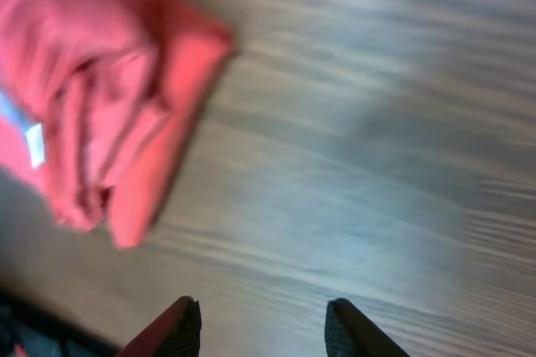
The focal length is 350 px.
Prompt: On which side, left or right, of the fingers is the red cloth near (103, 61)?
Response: To line up with the red cloth, the gripper must shift left.

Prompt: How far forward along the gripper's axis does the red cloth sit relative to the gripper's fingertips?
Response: Looking down the gripper's axis, the fingertips are behind the red cloth by 4.2 inches.

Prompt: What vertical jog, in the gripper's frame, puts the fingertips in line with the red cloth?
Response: In the gripper's frame, the red cloth sits relative to its pointing line, up or down, at 2.2 inches up.

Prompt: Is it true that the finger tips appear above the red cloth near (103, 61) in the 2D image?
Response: No.

